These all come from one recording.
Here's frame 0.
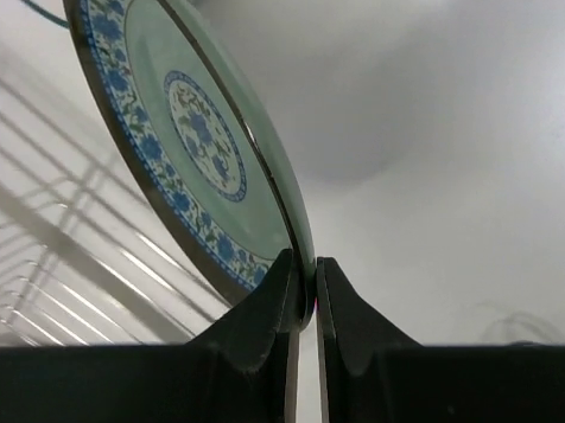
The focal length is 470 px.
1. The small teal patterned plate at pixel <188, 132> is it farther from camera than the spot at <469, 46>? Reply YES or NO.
NO
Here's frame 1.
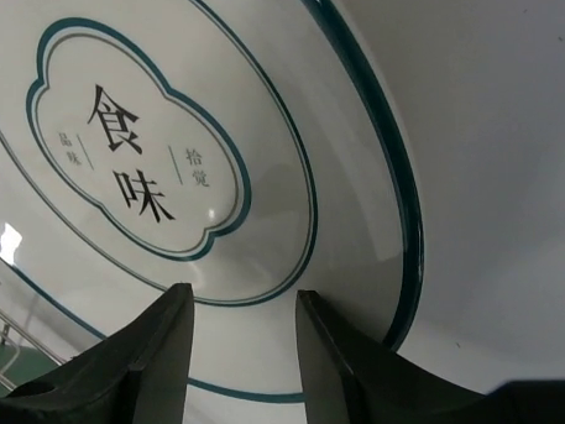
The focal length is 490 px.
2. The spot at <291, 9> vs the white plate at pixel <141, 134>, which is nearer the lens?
the spot at <291, 9>
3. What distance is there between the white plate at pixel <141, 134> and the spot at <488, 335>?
approximately 11.6 cm
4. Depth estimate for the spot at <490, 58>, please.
approximately 9.4 cm
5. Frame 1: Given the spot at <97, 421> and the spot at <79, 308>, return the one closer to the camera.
the spot at <97, 421>
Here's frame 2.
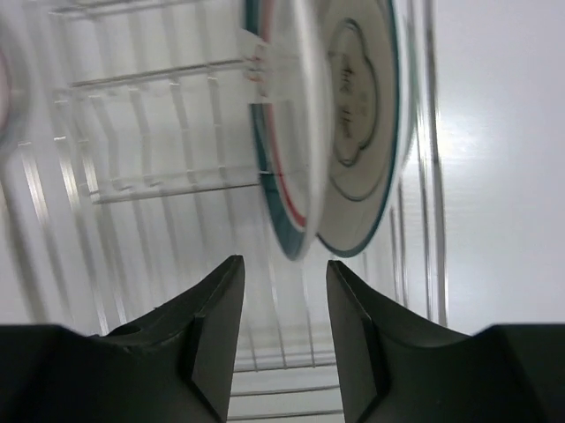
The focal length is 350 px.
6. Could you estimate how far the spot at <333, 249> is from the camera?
approximately 22.7 cm
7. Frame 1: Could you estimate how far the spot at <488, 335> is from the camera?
approximately 14.0 cm
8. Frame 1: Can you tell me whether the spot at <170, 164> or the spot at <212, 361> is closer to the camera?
the spot at <170, 164>
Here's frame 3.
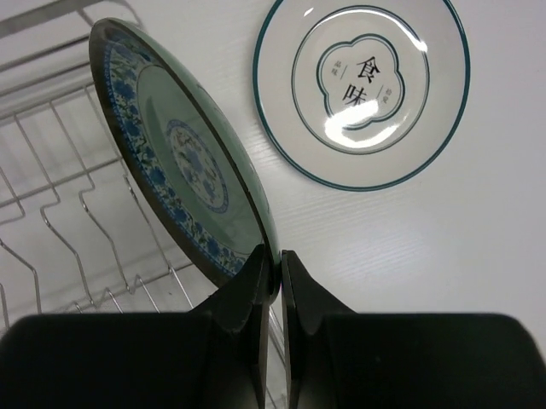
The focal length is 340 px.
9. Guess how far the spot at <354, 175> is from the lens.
approximately 33.2 cm
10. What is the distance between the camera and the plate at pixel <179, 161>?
approximately 19.3 cm
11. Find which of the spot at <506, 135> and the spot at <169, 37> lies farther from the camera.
the spot at <506, 135>
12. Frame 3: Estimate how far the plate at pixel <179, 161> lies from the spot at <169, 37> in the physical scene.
approximately 16.0 cm
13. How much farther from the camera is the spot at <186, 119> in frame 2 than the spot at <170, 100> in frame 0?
16.1 cm
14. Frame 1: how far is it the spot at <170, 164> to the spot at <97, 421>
approximately 10.1 cm
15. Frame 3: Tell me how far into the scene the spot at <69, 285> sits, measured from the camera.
approximately 31.6 cm
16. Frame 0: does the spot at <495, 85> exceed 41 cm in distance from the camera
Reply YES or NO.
NO
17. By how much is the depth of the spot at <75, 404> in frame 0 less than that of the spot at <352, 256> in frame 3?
31.6 cm
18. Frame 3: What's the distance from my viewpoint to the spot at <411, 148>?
approximately 33.4 cm
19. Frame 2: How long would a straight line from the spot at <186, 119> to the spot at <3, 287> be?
approximately 28.1 cm
